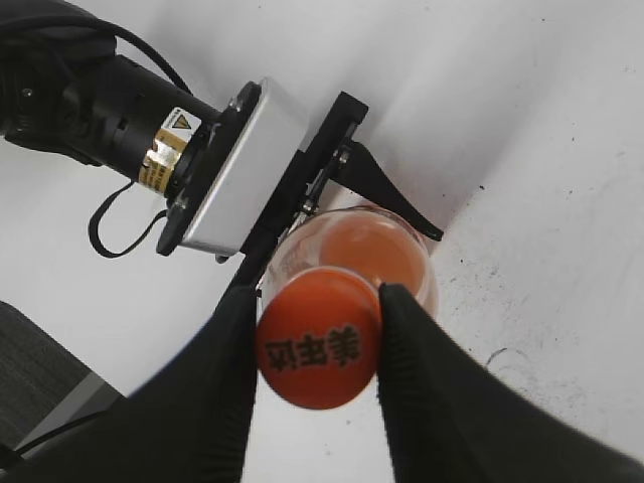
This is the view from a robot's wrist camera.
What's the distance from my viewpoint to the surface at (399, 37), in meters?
0.336

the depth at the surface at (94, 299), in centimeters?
38.8

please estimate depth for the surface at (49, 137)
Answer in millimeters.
251

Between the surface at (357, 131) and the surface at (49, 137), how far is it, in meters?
0.188

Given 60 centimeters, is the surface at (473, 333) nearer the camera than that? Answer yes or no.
yes

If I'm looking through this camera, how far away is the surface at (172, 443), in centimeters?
6.3

